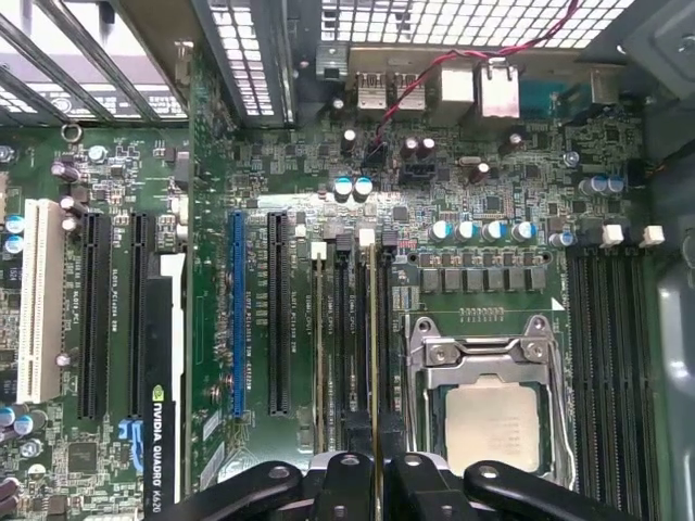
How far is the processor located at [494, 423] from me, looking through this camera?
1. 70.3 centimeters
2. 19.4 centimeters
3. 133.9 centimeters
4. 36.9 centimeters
2. 19.4 centimeters
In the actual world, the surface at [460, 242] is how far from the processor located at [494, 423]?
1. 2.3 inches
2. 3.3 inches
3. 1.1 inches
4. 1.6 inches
2. 3.3 inches
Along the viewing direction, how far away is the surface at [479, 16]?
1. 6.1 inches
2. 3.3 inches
1. 6.1 inches
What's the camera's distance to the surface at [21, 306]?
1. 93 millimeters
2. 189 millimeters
2. 189 millimeters
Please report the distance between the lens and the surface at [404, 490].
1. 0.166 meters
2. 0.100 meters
2. 0.100 meters
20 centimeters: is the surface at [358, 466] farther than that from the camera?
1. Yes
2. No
2. No
